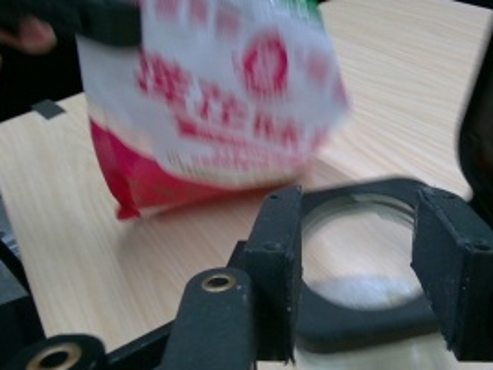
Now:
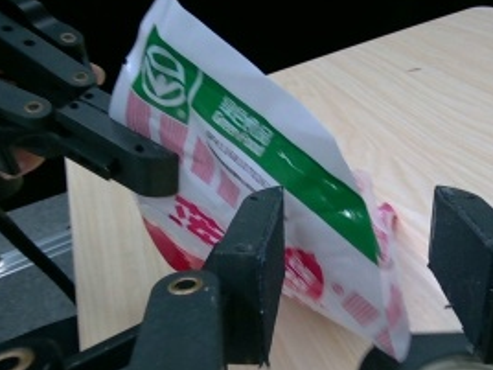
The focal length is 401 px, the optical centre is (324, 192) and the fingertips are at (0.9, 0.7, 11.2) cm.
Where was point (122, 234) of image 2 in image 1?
[58, 199]
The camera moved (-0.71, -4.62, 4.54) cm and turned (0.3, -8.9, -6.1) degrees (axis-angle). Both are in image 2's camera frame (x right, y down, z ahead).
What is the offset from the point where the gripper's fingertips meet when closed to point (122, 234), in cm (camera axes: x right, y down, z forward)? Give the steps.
Match in image 1: (58, 199)
Lens distortion: small
With the camera's turn undone = (58, 199) rotated by (-0.3, 8.9, 6.1) degrees = (140, 178)
Shift in y = 178 - 234 = -56 px
Pixels from centre = 178 - 192 = -14 px
Depth = (focal length * move down - pixels from centre * move ahead) / shift = (401 * (-4.62) - (-14) * 4.54) / (-56) = (-1852.62 - (-63.56)) / (-56) = -1789.06 / (-56) = 31.9 cm
Right of the camera: about -16.2 cm
Down from the camera: about 3.4 cm
From the fingertips = (right, down, depth) - fingertips = (-16.2, 3.4, 31.9) - (0.9, 0.7, 11.2) = (-17.1, 2.7, 20.7) cm
Would closing now pinch that exact spot? no
